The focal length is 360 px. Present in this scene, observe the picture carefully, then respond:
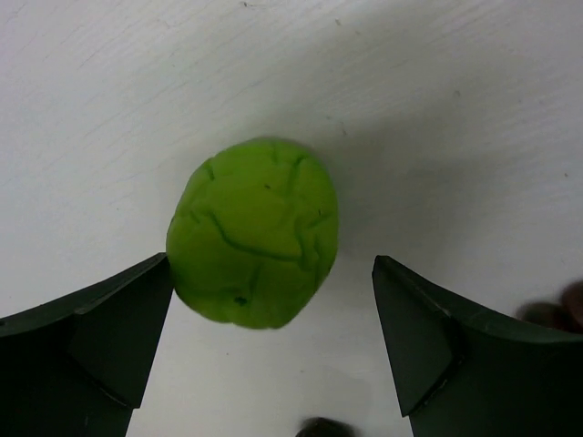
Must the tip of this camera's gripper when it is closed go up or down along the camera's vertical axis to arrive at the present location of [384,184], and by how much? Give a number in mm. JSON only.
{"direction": "up", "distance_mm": 33}

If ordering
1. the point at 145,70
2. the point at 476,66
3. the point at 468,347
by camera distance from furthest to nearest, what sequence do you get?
1. the point at 145,70
2. the point at 476,66
3. the point at 468,347

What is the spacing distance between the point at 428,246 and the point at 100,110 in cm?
16.4

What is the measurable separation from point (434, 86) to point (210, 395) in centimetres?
27.8

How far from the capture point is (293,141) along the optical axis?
15.1 centimetres

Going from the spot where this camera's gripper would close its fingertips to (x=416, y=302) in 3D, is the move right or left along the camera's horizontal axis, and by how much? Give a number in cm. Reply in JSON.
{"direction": "right", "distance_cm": 4.1}

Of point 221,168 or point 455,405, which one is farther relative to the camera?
point 221,168

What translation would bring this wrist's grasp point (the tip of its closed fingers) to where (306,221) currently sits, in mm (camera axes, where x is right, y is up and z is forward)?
(13, 17, -23)

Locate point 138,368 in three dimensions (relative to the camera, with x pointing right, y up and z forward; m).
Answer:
(-0.048, -0.048, 0.117)

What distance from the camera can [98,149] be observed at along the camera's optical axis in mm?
179

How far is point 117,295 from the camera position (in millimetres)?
103

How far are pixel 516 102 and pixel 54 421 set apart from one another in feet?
0.53

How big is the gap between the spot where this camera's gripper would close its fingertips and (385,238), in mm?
56

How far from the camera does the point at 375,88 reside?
0.430 ft

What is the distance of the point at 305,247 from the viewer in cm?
12.5

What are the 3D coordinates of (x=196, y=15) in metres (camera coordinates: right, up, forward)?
(-0.033, 0.077, 0.132)

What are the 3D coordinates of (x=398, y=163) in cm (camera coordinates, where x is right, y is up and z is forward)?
(4.6, 2.4, 14.5)

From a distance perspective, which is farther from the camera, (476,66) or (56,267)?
(56,267)

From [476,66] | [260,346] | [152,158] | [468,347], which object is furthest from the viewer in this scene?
[260,346]

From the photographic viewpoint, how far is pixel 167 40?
140 millimetres

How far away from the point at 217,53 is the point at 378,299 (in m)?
0.12

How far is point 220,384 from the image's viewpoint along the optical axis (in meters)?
0.28

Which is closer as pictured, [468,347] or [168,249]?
[468,347]

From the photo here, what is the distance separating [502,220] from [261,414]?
23.9 centimetres

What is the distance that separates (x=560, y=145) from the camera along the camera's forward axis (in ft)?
0.41

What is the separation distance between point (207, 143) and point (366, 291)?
0.11 meters

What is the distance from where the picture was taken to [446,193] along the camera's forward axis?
0.480 ft
